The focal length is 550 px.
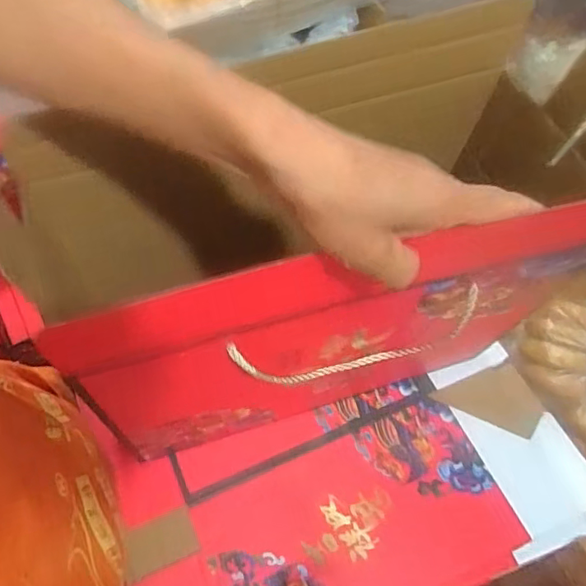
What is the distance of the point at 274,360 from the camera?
37.2 centimetres

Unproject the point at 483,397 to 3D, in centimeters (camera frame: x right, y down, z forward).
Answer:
(17.8, 10.0, 57.9)

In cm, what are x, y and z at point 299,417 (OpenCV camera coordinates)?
(0.2, 11.9, 55.1)

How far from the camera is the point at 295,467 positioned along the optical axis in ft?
1.742

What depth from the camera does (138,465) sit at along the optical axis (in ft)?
1.678

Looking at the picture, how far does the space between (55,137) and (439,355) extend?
0.403 meters

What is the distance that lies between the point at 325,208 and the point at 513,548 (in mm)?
425

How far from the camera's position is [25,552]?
0.260 meters

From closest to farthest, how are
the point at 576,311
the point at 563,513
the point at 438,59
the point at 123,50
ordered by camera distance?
the point at 123,50, the point at 438,59, the point at 563,513, the point at 576,311

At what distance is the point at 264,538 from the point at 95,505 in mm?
176

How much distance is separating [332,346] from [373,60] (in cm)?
19.1

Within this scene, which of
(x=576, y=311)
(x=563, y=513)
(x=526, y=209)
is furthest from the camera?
(x=576, y=311)

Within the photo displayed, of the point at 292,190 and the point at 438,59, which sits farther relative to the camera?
the point at 438,59

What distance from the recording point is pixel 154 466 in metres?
0.515

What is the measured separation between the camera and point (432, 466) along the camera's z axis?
21.48 inches

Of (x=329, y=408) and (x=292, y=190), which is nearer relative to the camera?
(x=292, y=190)

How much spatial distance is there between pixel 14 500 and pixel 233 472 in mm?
276

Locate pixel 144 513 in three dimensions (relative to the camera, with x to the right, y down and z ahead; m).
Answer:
(-0.137, 0.198, 0.498)

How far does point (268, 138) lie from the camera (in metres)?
0.230

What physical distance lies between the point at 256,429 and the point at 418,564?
177 mm

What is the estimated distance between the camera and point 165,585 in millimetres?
475

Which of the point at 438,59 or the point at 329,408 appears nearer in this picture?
the point at 438,59

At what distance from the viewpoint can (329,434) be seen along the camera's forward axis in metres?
0.547
